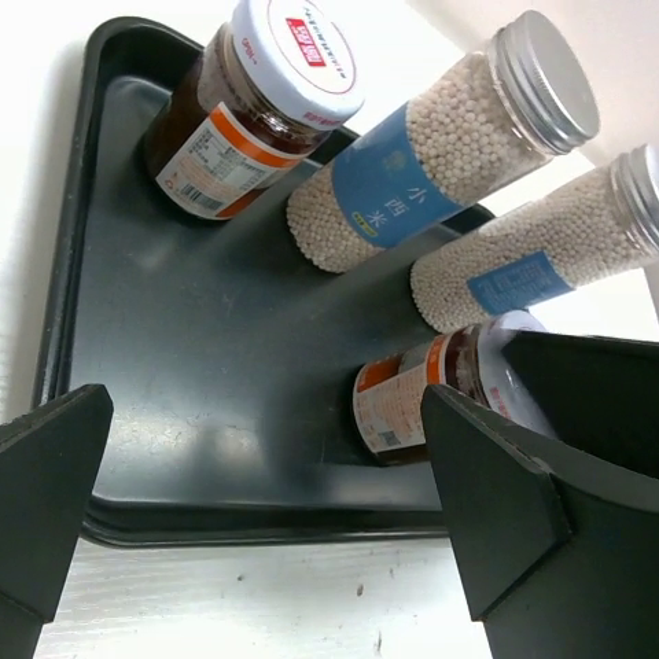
From the jaws, how far left or right is the black tray @ column 225, row 346? [inches] Just the number. Use signs: + is right.
Answer:
-0.8
If the end effector travels 7.8in straight along where it's pointed, does it stop short of the brown jar @ column 268, row 89? Yes or no?
Answer:
No
does the tool need to go right to center on the silver lid @ column 650, row 188
Yes or no?
Answer:
Yes
Distance of the silver lid @ column 650, row 188 from the lens? [inches] Just the number.
Answer:
9.8
How much farther forward along the approach axis is the black tray @ column 225, row 346 than the fingertips? [inches] Just the number.
Answer:
3.0
